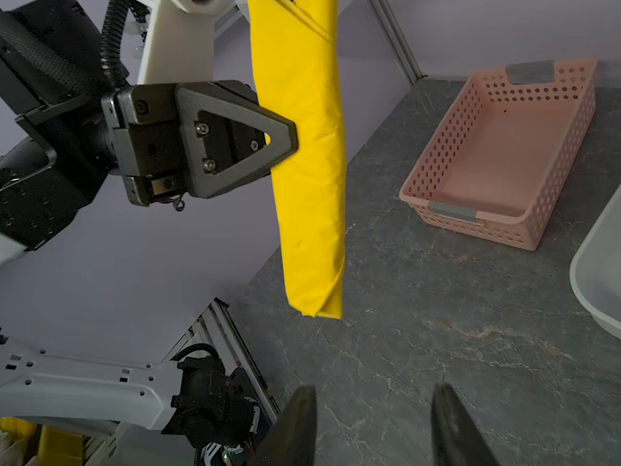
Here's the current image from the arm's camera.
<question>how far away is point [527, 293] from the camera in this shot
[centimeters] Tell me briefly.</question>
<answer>42.2 centimeters or so.</answer>
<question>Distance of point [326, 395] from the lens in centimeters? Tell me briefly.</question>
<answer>About 54.4 centimeters.</answer>
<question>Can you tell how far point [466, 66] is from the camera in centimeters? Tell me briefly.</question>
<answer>That's 74.4 centimeters.</answer>
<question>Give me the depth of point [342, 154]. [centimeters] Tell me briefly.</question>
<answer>Its depth is about 19.1 centimeters.</answer>
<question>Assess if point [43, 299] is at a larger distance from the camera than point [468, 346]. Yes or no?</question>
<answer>Yes</answer>
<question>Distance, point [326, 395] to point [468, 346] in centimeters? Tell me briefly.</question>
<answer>It comes to 22.1 centimeters.</answer>
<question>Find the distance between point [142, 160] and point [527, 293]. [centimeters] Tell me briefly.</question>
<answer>About 43.9 centimeters.</answer>
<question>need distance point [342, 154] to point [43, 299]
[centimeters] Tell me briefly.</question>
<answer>About 72.3 centimeters apart.</answer>
